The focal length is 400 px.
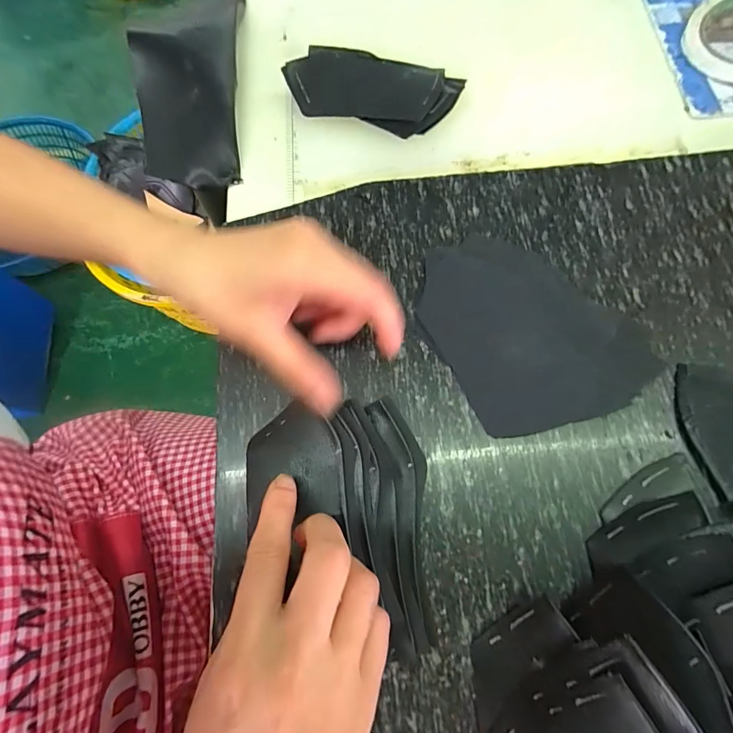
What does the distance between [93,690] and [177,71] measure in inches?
16.88

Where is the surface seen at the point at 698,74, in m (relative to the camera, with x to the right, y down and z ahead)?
(0.293, -0.257, 0.348)

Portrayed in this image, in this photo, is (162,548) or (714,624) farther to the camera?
(162,548)

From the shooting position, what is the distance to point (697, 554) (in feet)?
0.62

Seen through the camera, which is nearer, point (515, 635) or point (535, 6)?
point (515, 635)

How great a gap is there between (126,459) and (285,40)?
43.3cm

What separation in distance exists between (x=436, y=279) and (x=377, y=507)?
154 mm

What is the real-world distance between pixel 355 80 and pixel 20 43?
2134 mm

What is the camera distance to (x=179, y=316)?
0.96 meters

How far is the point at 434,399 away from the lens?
249 mm

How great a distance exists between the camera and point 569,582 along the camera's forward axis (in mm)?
213

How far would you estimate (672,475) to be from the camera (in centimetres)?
22.8

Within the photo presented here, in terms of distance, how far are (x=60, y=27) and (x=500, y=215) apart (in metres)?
2.23

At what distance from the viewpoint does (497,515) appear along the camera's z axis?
22.6 centimetres

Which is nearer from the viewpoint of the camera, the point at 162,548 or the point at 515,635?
the point at 515,635

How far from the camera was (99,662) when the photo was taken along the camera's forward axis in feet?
0.76

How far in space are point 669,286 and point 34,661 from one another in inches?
16.52

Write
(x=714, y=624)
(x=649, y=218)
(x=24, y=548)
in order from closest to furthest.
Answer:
(x=714, y=624) < (x=24, y=548) < (x=649, y=218)

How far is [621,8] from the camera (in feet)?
1.19

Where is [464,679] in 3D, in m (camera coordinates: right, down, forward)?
(0.050, 0.159, 0.201)

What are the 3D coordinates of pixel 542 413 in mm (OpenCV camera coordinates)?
(106, 29, 238)

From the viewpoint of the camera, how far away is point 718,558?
18.3cm

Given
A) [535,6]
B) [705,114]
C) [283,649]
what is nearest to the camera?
[283,649]
